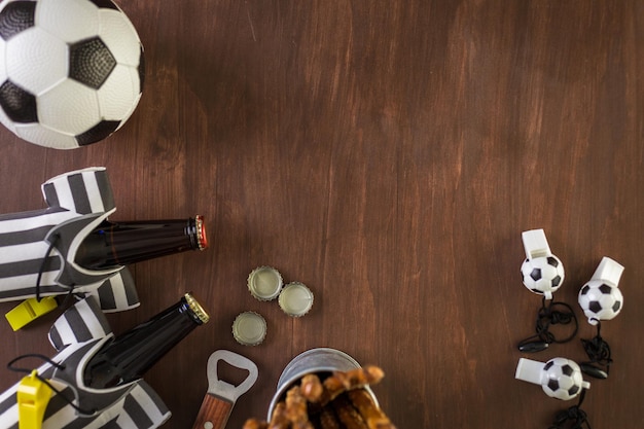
the plastic noisemaker at (600, 310) distance to camera - 72.5 cm
the soccer ball at (600, 300) camera distance - 72.3 cm
camera depth of the metal bucket at (311, 366) - 66.7 cm
